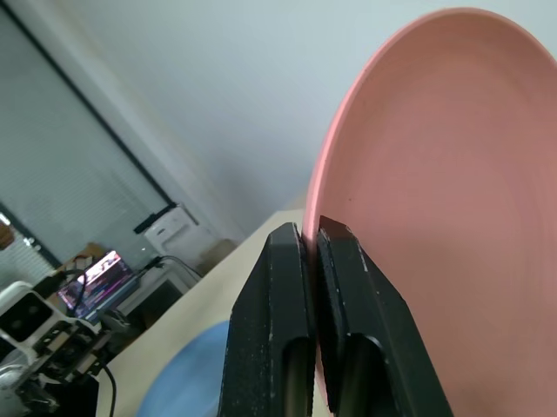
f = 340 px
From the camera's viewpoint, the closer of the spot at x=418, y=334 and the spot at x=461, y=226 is the spot at x=418, y=334.
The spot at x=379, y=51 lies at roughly 99 millimeters from the camera.
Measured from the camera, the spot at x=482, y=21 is 126 millimeters away.
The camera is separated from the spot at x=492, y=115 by 154 millimeters.
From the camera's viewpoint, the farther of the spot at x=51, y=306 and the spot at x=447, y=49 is the spot at x=51, y=306.
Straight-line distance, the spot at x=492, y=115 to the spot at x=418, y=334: 135 millimeters.
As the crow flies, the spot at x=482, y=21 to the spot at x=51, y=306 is 403 millimeters.
